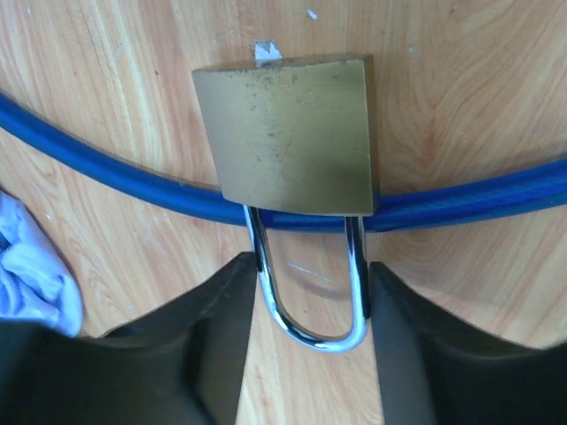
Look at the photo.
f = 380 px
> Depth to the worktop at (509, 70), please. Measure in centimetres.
Approx. 9.0 centimetres.
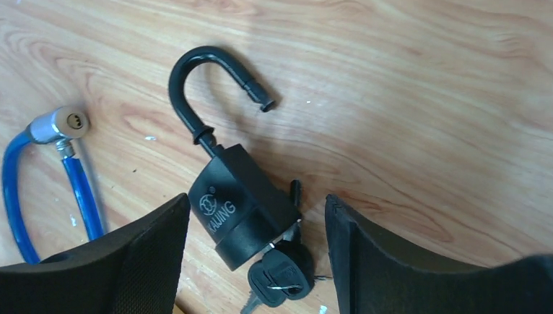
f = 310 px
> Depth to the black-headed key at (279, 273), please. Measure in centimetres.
Approx. 15.2 centimetres.
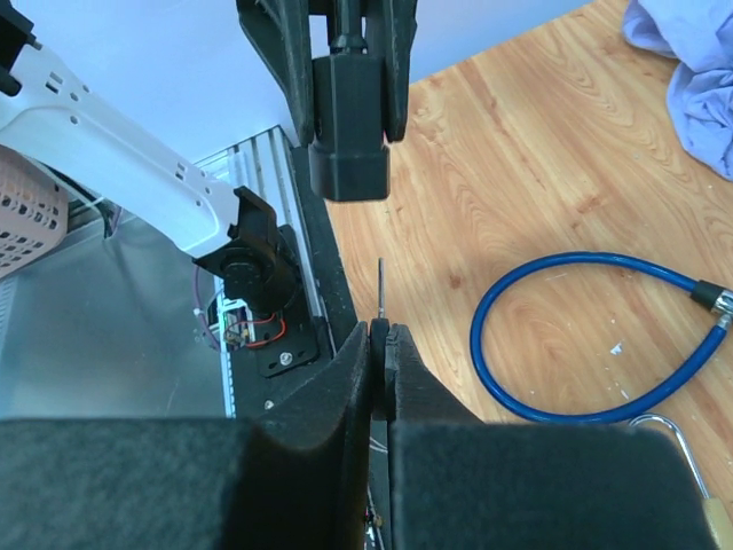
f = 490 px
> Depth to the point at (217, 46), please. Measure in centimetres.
Approx. 66.2 centimetres.
